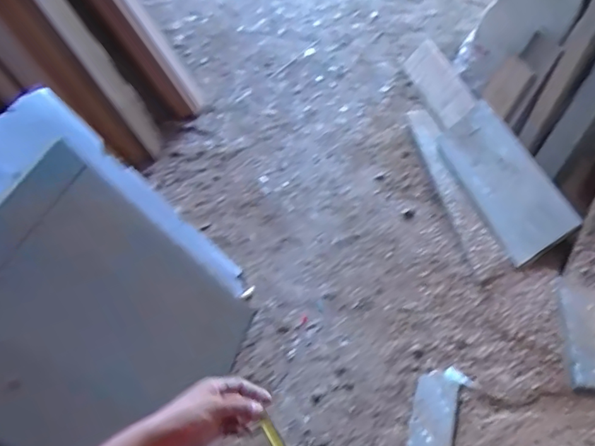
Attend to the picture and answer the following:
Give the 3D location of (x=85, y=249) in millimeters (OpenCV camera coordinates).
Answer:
(-533, 66, 1321)

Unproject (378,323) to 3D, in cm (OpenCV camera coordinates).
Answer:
(26.8, 32.7, 163.5)

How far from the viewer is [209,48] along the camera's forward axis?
2.600 metres

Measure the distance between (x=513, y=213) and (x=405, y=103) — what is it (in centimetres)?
85.1

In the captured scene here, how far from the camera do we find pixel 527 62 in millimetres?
1790

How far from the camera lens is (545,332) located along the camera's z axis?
1.446m

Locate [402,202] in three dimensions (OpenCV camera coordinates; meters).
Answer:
(0.406, -0.081, 1.918)

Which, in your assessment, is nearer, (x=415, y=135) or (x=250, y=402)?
(x=250, y=402)

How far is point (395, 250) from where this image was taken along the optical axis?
70.71 inches

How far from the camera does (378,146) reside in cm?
211.6

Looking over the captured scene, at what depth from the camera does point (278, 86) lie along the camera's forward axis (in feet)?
8.010

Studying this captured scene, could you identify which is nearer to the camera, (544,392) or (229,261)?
(544,392)

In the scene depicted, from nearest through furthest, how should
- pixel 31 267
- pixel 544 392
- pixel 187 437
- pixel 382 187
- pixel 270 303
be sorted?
pixel 187 437 → pixel 31 267 → pixel 544 392 → pixel 270 303 → pixel 382 187

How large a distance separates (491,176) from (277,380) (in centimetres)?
100.2

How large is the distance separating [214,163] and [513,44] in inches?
51.19

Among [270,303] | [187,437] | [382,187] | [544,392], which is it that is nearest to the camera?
[187,437]

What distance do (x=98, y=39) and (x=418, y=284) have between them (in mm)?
1659

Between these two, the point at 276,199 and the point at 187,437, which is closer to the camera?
the point at 187,437

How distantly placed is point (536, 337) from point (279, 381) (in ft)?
2.570

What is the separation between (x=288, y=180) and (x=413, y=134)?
56.2cm

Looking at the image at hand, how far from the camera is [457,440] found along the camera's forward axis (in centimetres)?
138.3

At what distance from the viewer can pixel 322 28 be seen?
2653 mm

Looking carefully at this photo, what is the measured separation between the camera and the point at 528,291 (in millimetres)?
1529
